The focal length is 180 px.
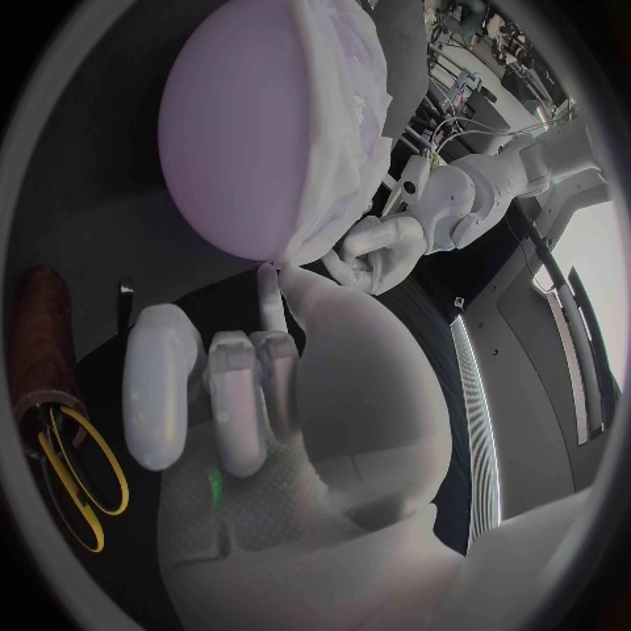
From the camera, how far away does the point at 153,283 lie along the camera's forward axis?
17.1 centimetres

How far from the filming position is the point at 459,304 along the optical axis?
2.06m

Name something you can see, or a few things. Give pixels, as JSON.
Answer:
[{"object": "yellow-handled scissors", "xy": [76, 477]}]

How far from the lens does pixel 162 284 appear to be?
18.5 cm
